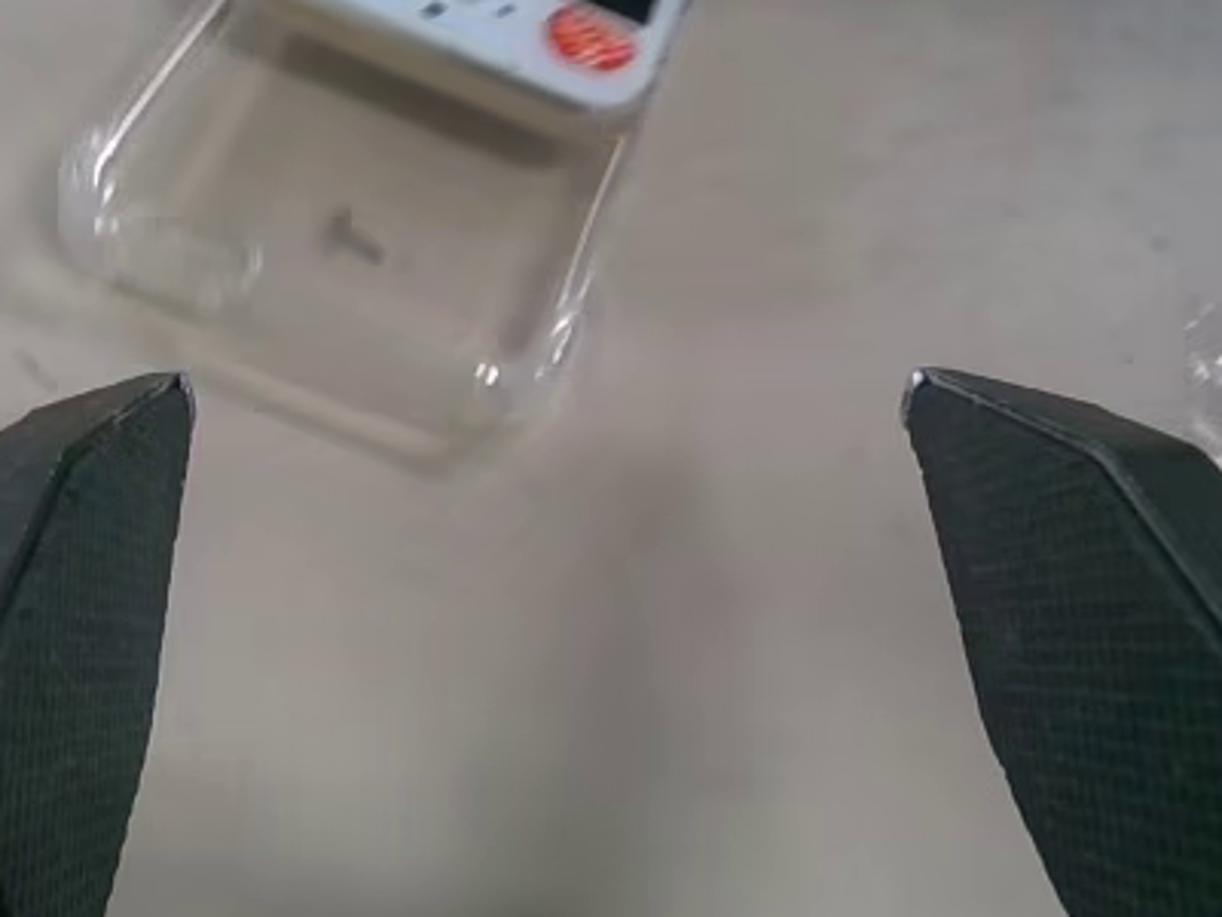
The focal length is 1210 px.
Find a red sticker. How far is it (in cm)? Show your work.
Pixel: (588, 41)
Edge pixels: (552, 21), (631, 61)
Apparent size = sqrt((631 - 552)^2 + (61 - 21)^2) = 89 px
Actual size ≈ 1.0 cm
Distance from the camera = focal length * actual size / apparent size = 1210 * 1.0 / 89 = 13.6 cm
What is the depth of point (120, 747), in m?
0.078
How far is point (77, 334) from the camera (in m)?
0.128
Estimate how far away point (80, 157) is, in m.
0.141
